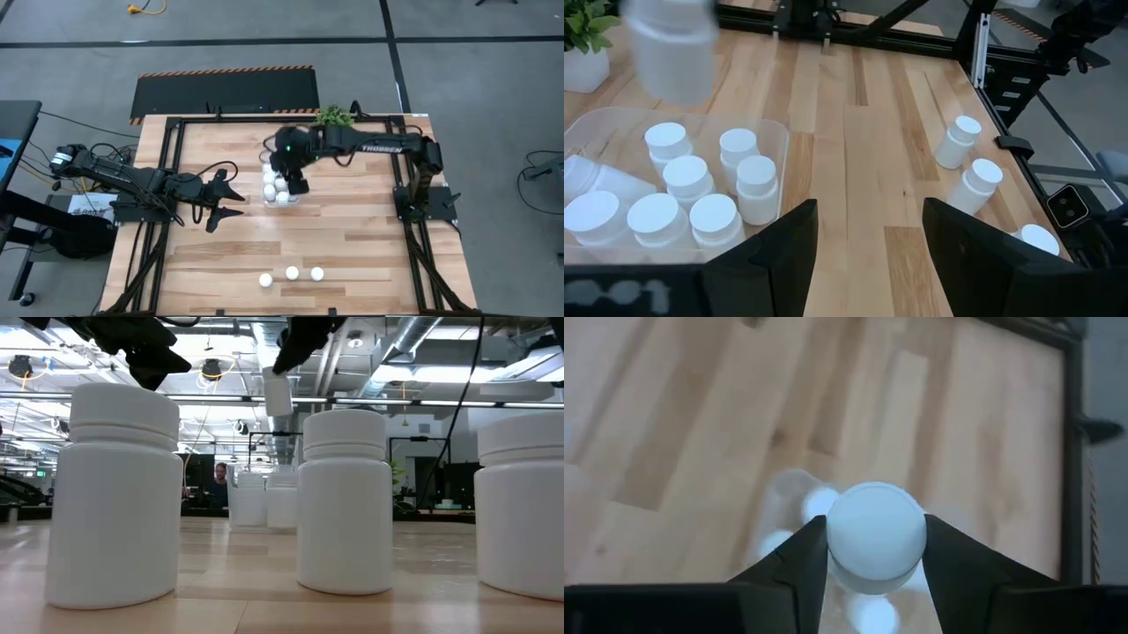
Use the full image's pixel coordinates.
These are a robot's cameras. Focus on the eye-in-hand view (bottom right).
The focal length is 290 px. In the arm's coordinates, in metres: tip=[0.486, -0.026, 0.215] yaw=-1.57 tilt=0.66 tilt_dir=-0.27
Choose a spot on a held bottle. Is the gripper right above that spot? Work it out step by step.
Held bottle: at (876, 535)
Going straight down, the gripper lands at: (874, 526)
Error right in the picture ≈ -0.003 m
Error up in the picture ≈ -0.004 m
Picture right, in the arm's axes = (cos(yaw), sin(yaw)) = (cos(-1.57), sin(-1.57)) = (0.001, -1.000)
Picture up, in the arm's axes = (-sin(yaw), cos(yaw)) = (1.000, 0.001)
Move = error right * picture right + error up * picture up = -0.003 * (0.001, -1.000) + (-0.004) * (1.000, 0.001) = (-0.004, 0.003) m
Target = tip + move = (0.486, -0.026) + (-0.004, 0.003) = (0.482, -0.023) m
Length of the move = sqrt((-0.004)^2 + 0.003^2) = 0.005 m
Lined up (within 0.02 m)? 0.005 < 0.02, so yes
